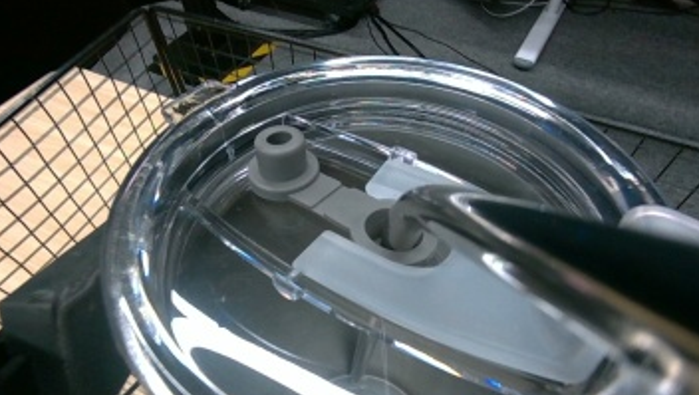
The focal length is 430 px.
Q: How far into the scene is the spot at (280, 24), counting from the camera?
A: That's 1.60 meters.
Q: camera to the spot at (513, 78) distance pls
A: 1.44 meters or so.
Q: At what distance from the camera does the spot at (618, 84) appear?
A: Close to 1.43 meters.
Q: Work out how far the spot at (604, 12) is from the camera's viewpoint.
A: Close to 1.70 meters.
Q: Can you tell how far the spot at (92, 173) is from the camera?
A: 0.36 meters or so.
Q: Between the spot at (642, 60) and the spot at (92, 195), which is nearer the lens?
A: That would be the spot at (92, 195).
